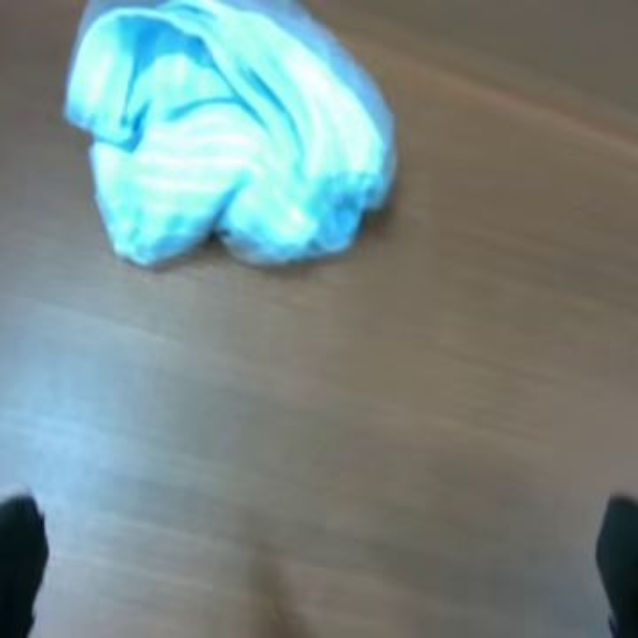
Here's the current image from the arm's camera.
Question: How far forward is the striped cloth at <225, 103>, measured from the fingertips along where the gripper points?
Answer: Around 180 millimetres forward.

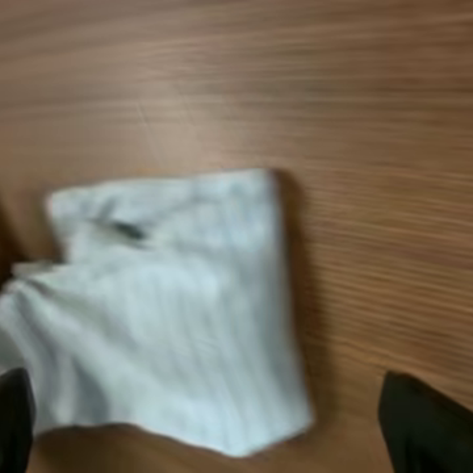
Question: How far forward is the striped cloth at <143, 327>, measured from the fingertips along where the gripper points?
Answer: Around 98 millimetres forward.

